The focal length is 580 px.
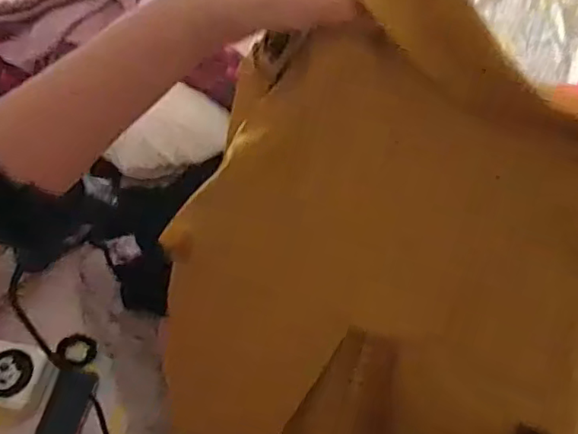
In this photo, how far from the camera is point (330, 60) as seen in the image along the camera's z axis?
39.3cm

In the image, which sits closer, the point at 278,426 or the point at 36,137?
the point at 36,137

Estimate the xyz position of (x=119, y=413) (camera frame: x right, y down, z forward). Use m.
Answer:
(-0.299, 0.348, 1.033)

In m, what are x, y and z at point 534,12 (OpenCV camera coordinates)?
(0.627, -0.520, 1.481)

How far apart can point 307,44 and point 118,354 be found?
0.818m

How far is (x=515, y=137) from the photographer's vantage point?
40.3cm

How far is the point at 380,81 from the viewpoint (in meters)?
0.400

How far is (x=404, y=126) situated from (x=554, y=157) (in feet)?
0.348

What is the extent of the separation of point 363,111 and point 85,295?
830 mm

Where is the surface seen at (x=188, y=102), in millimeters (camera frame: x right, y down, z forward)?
(-193, -220, 1150)

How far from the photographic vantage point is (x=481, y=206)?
17.40 inches

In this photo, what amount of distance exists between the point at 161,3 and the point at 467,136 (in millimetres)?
221

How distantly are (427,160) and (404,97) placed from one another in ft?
0.173

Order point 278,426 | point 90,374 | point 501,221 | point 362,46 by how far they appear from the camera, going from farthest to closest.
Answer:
point 90,374 > point 278,426 > point 501,221 > point 362,46

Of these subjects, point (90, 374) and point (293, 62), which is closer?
point (293, 62)

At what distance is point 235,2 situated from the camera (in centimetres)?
35.8

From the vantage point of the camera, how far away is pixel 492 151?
16.34 inches

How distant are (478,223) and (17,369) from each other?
2.886ft

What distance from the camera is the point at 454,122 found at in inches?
16.05

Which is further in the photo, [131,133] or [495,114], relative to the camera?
[131,133]

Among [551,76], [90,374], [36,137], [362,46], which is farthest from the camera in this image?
[551,76]

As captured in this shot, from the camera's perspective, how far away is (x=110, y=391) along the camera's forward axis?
3.456 feet

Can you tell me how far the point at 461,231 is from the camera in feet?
1.511
